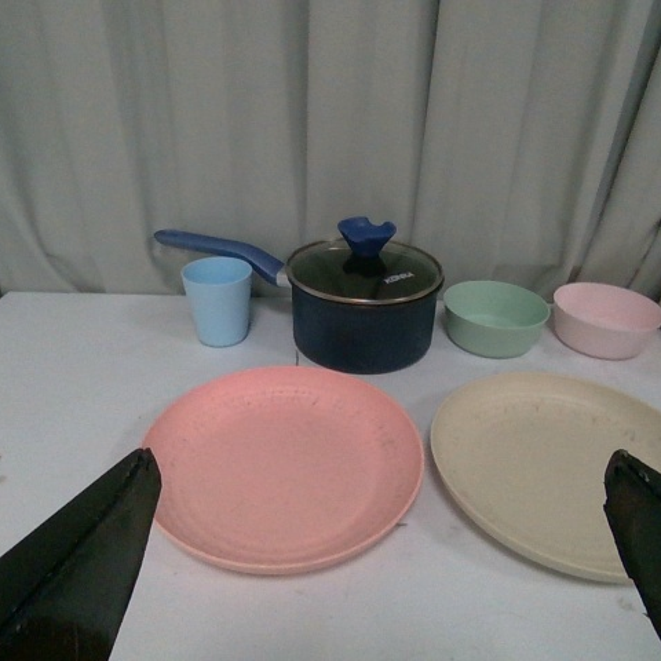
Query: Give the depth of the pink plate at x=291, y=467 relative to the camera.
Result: 45.6 centimeters
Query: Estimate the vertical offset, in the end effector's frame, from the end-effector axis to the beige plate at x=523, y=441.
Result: 25.3 centimeters down
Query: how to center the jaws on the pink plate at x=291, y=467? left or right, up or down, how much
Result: 3.3 centimeters left, then 25.2 centimeters down
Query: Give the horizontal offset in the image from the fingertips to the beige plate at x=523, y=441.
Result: 17.2 centimeters right
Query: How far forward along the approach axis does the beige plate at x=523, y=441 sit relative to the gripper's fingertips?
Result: 29.8 centimeters
